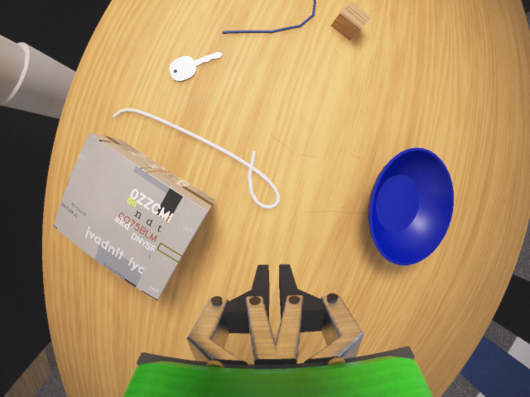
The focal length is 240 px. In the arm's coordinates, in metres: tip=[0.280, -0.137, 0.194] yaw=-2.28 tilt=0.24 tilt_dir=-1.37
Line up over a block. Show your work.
Block: at (350, 21)
Going straight down, the gripper lands at: (254, 220)
Error right in the image ≈ 0.106 m
Error up in the image ≈ 0.212 m
Image right, in the arm's axes = (cos(yaw), sin(yaw)) = (cos(-2.28), sin(-2.28)) = (-0.651, -0.759)
Image up, in the arm's axes = (-sin(yaw), cos(yaw)) = (0.759, -0.651)
Move = error right × image right + error up × image up = 0.106 × (-0.651, -0.759) + 0.212 × (0.759, -0.651) = (0.092, -0.218) m
New position = tip + move = (0.280, -0.137) + (0.092, -0.218) = (0.372, -0.355) m
Distance to move = √(0.092² + (-0.218)²) = 0.237 m
Lined up before the move (within 0.02 m)? 0.237 ≥ 0.02, so no
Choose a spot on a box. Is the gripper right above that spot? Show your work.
Box: at (130, 212)
Going straight down, the gripper lands at: (254, 220)
Error right in the image ≈ -0.100 m
Error up in the image ≈ 0.025 m
Image right, in the arm's axes = (cos(yaw), sin(yaw)) = (cos(-2.28), sin(-2.28)) = (-0.651, -0.759)
Image up, in the arm's axes = (-sin(yaw), cos(yaw)) = (0.759, -0.651)
Move = error right × image right + error up × image up = -0.100 × (-0.651, -0.759) + 0.025 × (0.759, -0.651) = (0.084, 0.060) m
New position = tip + move = (0.280, -0.137) + (0.084, 0.060) = (0.364, -0.077) m
Distance to move = √(0.084² + 0.060²) = 0.103 m
Lined up (within 0.02 m)? 0.103 ≥ 0.02, so no
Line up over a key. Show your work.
Key: at (189, 66)
Going straight down, the gripper lands at: (254, 220)
Error right in the image ≈ -0.061 m
Error up in the image ≈ 0.160 m
Image right, in the arm's axes = (cos(yaw), sin(yaw)) = (cos(-2.28), sin(-2.28)) = (-0.651, -0.759)
Image up, in the arm's axes = (-sin(yaw), cos(yaw)) = (0.759, -0.651)
Move = error right × image right + error up × image up = -0.061 × (-0.651, -0.759) + 0.160 × (0.759, -0.651) = (0.161, -0.058) m
New position = tip + move = (0.280, -0.137) + (0.161, -0.058) = (0.441, -0.195) m
Distance to move = √(0.161² + (-0.058)²) = 0.171 m
Lined up before the move (within 0.02 m)? 0.171 ≥ 0.02, so no
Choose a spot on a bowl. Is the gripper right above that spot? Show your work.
Bowl: at (411, 206)
Going straight down, the gripper lands at: (254, 220)
Error right in the image ≈ 0.191 m
Error up in the image ≈ 0.005 m
Image right, in the arm's axes = (cos(yaw), sin(yaw)) = (cos(-2.28), sin(-2.28)) = (-0.651, -0.759)
Image up, in the arm's axes = (-sin(yaw), cos(yaw)) = (0.759, -0.651)
Move = error right × image right + error up × image up = 0.191 × (-0.651, -0.759) + 0.005 × (0.759, -0.651) = (-0.121, -0.148) m
New position = tip + move = (0.280, -0.137) + (-0.121, -0.148) = (0.159, -0.285) m
Distance to move = √((-0.121)² + (-0.148)²) = 0.191 m
Lined up (within 0.02 m)? 0.191 ≥ 0.02, so no
